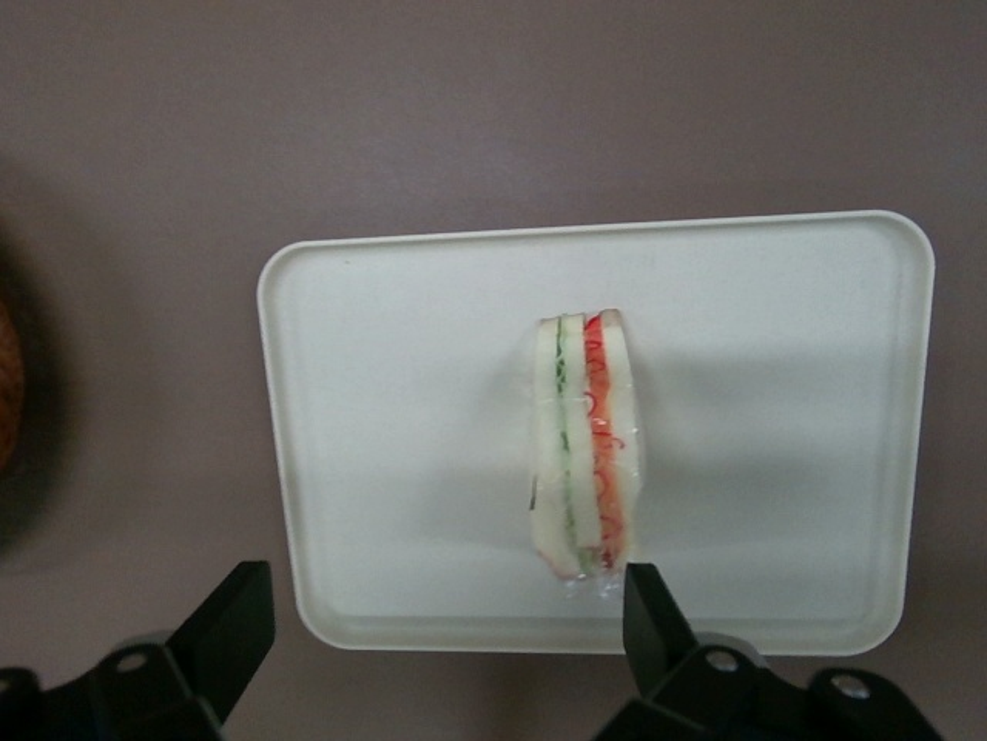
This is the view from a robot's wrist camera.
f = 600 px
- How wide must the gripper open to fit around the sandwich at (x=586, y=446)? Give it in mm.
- Roughly 54 mm
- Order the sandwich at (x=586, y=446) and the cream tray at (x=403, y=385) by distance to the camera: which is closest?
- The sandwich
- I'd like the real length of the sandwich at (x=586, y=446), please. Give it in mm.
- Roughly 144 mm
